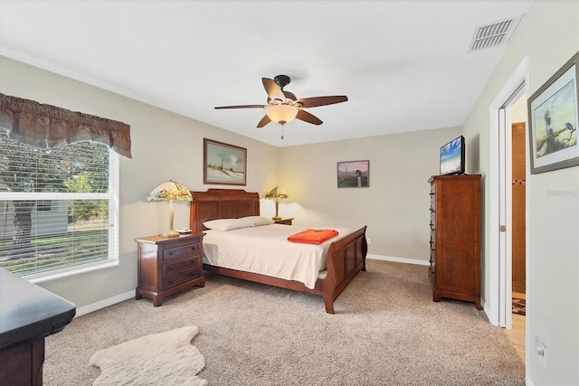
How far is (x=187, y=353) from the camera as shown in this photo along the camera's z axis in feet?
6.59

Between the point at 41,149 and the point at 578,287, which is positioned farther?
the point at 41,149

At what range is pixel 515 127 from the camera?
3.41 meters

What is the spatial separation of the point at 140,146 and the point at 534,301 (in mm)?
4023

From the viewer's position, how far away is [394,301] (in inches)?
118

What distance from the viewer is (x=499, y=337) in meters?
2.24

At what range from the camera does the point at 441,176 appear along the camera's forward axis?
2922 mm

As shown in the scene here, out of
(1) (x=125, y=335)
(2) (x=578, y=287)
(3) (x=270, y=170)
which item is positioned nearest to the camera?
(2) (x=578, y=287)

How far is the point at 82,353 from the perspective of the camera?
2.02 metres

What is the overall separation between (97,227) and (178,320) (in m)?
1.44

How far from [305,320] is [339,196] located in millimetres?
3215

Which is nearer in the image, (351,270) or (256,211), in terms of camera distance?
(351,270)

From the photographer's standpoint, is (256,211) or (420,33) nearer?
(420,33)

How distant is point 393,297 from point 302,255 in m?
1.28

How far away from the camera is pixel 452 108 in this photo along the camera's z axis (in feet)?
11.4

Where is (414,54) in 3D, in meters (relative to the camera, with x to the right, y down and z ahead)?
(1.09, -1.20, 2.20)

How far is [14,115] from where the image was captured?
2.24 meters

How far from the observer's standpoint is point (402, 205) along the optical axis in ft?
15.7

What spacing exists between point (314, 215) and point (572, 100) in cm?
468

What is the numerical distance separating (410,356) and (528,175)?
1.56m

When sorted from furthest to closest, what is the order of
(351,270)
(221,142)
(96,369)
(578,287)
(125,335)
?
(221,142) → (351,270) → (125,335) → (96,369) → (578,287)

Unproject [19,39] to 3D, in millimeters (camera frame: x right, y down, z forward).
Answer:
(-2155, -1227, 2025)

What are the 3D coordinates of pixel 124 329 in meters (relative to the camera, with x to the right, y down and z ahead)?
(-1.55, 1.28, 2.39)
